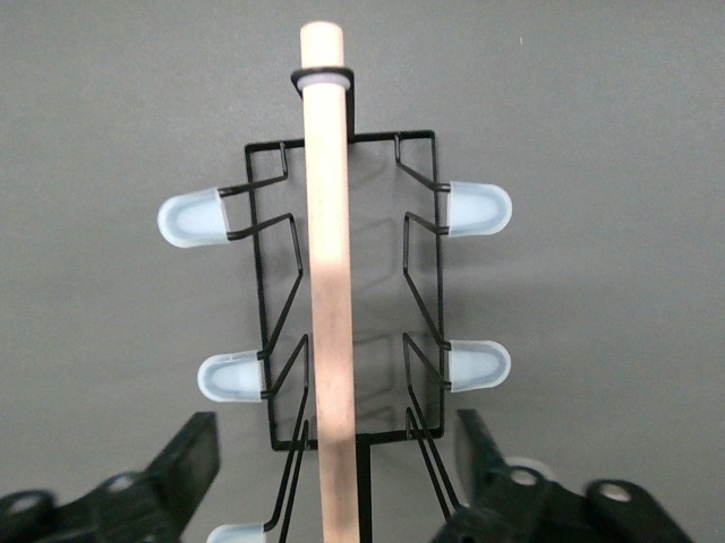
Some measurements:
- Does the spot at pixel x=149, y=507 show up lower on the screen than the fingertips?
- Yes.
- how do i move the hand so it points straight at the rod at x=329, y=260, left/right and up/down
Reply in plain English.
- Translate 0.1 cm left and 6.9 cm up.
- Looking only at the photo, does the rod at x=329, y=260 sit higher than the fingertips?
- Yes.
